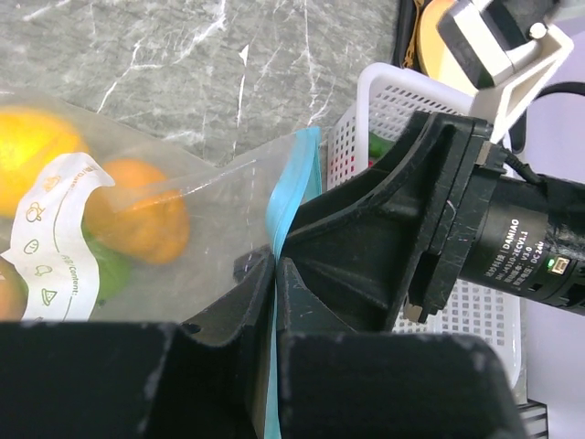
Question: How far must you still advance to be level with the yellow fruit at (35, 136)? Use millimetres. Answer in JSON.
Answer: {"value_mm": 128}

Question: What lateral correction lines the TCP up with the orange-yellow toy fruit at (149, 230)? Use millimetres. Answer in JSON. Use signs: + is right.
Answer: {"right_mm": -122}

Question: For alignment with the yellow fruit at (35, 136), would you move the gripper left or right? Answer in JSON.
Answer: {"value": "left"}

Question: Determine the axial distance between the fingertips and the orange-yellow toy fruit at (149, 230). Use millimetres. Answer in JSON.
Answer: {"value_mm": 114}

